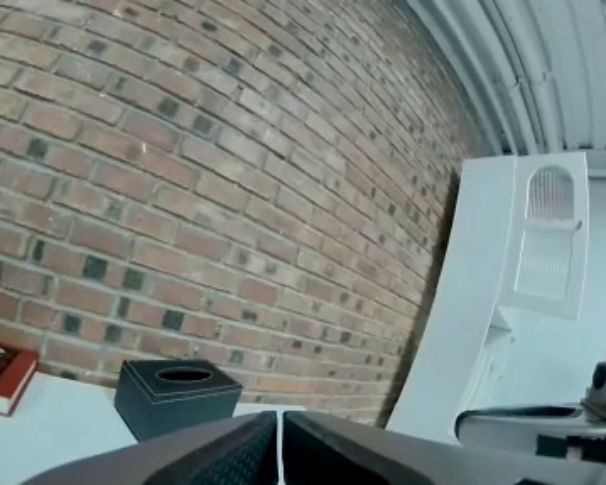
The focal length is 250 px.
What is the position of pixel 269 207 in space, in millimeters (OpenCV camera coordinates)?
(-77, -84, 595)

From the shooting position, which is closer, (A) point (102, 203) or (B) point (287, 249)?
(A) point (102, 203)

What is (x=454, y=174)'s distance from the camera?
3.962ft

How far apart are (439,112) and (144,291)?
4.483 ft

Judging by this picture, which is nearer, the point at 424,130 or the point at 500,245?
the point at 500,245

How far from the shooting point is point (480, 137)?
4.858 ft

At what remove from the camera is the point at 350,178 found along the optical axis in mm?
753

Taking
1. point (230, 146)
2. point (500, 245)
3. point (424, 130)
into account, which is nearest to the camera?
point (230, 146)

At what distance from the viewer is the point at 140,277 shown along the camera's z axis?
1.401ft

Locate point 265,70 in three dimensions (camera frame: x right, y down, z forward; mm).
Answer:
(-81, -426, 580)

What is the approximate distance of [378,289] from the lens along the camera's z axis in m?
0.860

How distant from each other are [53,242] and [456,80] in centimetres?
186.3

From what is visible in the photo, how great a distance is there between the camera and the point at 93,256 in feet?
1.227

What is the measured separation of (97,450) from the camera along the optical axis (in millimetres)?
207

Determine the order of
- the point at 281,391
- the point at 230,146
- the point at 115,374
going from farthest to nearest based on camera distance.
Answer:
1. the point at 281,391
2. the point at 230,146
3. the point at 115,374

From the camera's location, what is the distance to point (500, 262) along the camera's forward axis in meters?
0.847

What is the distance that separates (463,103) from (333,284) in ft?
4.541

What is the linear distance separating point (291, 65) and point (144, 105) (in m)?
0.389

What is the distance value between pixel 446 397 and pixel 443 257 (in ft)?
2.072

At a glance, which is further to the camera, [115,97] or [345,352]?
[345,352]

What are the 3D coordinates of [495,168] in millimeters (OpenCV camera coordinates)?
(836, -347, 998)

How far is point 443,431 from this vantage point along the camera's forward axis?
706 mm
